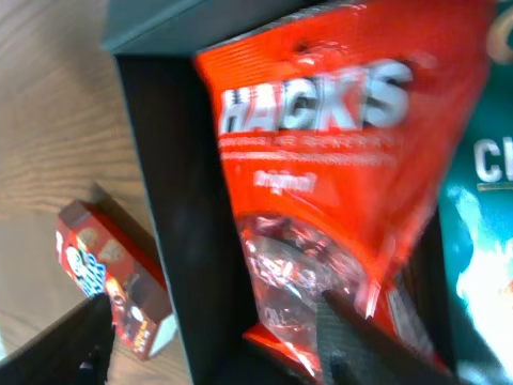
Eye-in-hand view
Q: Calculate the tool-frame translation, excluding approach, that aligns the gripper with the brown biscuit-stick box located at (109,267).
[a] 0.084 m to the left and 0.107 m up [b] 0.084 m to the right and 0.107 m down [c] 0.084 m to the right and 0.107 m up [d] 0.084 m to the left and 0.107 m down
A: d
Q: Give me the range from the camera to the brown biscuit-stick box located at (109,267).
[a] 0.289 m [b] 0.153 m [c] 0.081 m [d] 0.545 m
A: a
